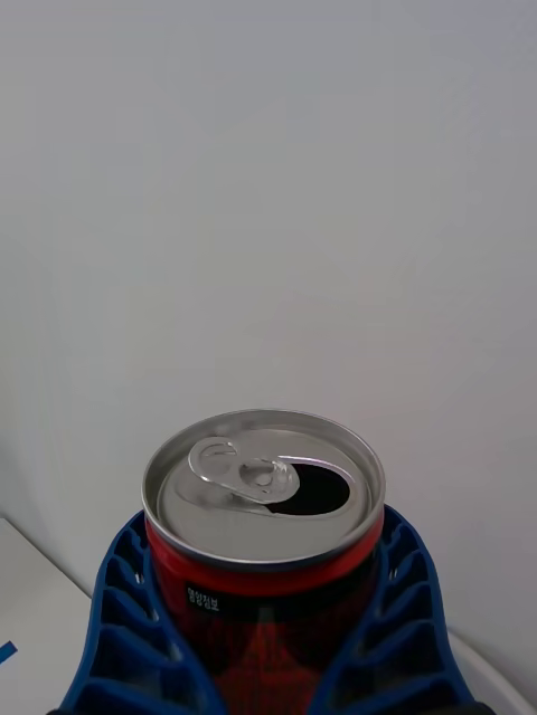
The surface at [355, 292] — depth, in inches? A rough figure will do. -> ~8in
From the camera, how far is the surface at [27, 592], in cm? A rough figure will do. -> ~50cm
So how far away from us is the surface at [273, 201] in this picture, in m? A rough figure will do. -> ~0.22m
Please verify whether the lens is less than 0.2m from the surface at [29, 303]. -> no
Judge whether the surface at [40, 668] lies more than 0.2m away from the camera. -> yes
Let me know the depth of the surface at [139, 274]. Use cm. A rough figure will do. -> ~30cm
